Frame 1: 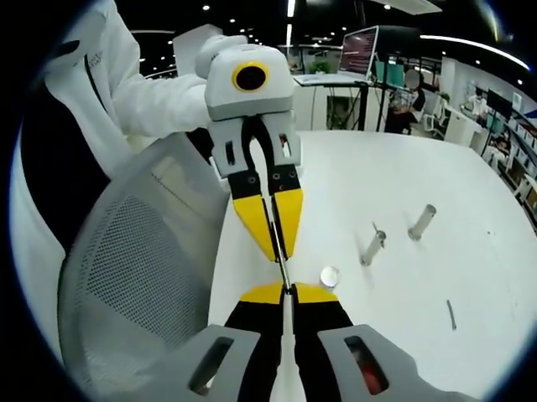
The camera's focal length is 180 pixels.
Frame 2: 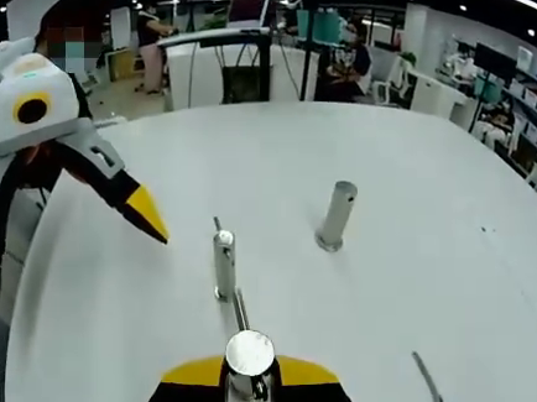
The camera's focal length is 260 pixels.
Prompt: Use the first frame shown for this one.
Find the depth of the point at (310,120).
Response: About 189.1 cm from the camera.

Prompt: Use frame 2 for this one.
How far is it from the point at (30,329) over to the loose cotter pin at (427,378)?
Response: It's about 32.7 cm.

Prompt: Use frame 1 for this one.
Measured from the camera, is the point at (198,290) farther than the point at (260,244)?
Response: Yes.

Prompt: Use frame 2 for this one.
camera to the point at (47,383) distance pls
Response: The camera is 10.3 cm from the point at (47,383).

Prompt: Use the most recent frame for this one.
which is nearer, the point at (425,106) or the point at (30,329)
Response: The point at (30,329) is nearer.

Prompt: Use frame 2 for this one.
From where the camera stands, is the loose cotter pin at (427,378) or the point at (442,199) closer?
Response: That's the loose cotter pin at (427,378).

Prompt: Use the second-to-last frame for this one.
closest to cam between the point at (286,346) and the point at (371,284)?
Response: The nearer one is the point at (286,346).

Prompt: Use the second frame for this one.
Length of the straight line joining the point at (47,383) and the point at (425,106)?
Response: 353.2 cm

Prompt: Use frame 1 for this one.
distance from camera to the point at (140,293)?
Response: Maybe 14.5 cm.

